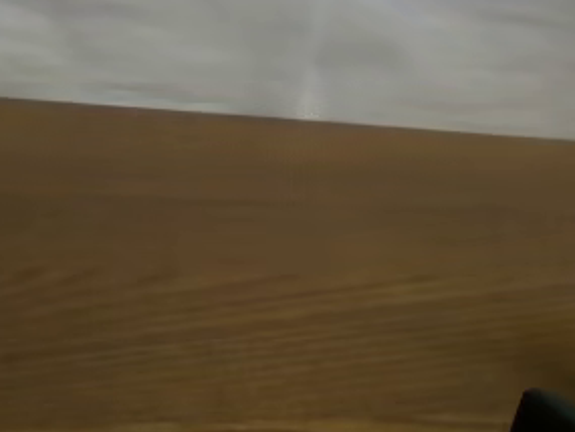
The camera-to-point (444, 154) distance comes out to 68.7 cm.
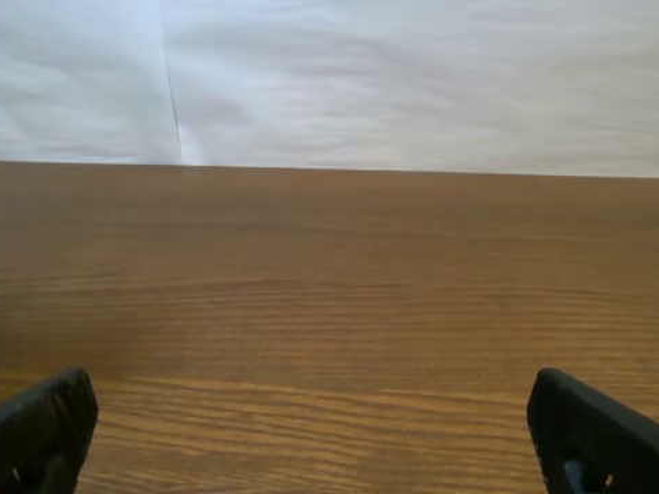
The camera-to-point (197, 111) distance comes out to 59.1 cm.
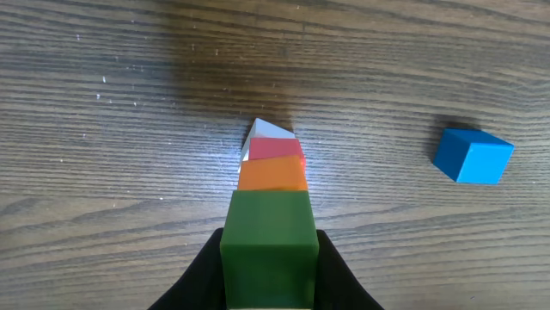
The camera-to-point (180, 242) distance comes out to 20.7 cm.
